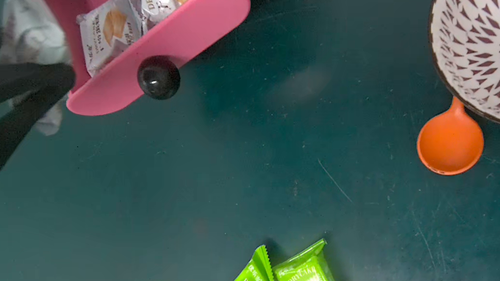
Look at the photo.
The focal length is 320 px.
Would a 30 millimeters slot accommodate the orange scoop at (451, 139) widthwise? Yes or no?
no

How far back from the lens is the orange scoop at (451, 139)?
~0.23 meters

